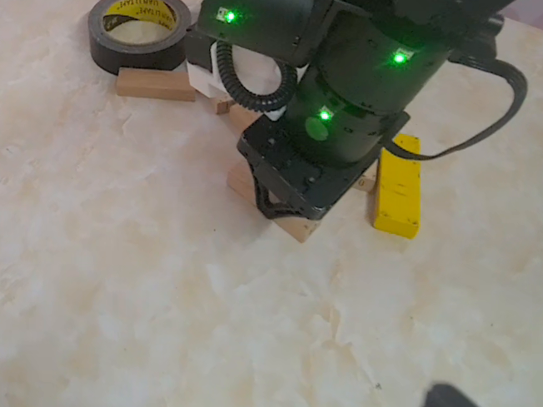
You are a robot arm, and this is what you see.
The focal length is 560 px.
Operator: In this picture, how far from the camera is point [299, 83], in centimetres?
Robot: around 31.2 centimetres
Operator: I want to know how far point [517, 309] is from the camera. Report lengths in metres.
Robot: around 0.445 metres
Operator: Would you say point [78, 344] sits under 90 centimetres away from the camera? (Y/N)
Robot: Y
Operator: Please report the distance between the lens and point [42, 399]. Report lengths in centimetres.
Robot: around 35.0 centimetres
